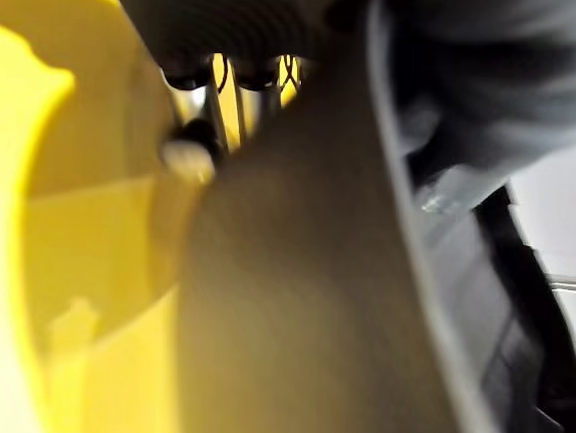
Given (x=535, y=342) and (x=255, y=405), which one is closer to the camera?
(x=255, y=405)

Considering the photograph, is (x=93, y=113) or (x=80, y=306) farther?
(x=80, y=306)

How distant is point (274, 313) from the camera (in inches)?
2.50

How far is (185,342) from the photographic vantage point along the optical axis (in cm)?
8.4

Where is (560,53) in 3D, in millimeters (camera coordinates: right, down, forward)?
(35, -21, 37)

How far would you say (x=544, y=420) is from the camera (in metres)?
0.07

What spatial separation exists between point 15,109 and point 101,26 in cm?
5.3

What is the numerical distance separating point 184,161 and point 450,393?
92 mm

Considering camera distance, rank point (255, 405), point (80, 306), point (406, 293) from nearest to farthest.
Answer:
point (406, 293) < point (255, 405) < point (80, 306)

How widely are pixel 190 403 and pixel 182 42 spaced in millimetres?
94

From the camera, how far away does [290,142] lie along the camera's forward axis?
62 mm

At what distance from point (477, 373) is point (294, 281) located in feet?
0.16

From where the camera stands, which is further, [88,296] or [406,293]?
[88,296]

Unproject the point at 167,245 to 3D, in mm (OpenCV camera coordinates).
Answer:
(-57, 14, 146)

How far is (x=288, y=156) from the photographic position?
6.2 cm

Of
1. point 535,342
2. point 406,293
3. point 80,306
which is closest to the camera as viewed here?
point 406,293

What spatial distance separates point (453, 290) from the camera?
0.244 ft

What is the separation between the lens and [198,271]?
0.08 m

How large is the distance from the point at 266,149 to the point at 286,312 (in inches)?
1.42

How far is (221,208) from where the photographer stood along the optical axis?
0.08m

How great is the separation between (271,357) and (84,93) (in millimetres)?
112

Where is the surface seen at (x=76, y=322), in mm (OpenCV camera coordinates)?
(-105, 53, 154)

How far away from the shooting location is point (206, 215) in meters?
0.08
